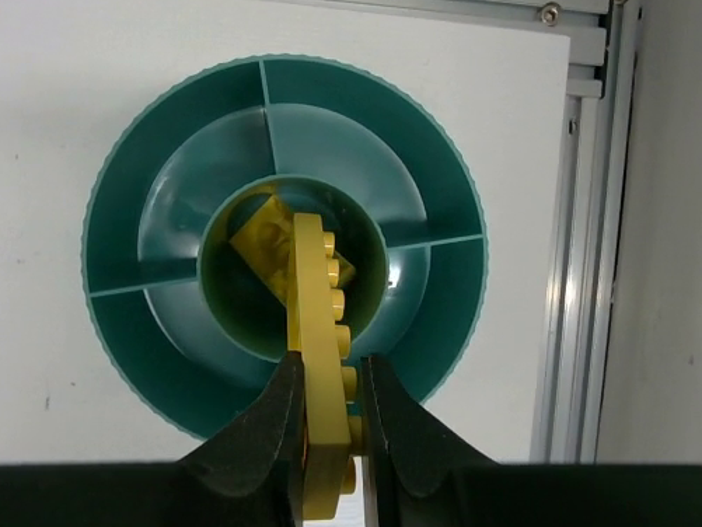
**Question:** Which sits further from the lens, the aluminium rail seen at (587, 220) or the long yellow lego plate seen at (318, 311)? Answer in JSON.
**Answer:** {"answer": "aluminium rail"}

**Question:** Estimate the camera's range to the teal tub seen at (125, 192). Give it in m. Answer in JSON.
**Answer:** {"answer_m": 0.219}

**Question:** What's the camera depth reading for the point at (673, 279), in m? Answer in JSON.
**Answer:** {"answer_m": 0.297}

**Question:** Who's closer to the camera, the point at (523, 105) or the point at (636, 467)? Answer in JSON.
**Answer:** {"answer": "point at (636, 467)"}

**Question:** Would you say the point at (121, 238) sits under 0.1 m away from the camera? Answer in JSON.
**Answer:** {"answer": false}

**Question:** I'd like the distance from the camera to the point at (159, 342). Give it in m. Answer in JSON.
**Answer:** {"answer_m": 0.244}

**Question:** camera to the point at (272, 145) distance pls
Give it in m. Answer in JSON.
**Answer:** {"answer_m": 0.257}

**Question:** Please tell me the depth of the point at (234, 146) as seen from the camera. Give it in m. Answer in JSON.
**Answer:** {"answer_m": 0.262}

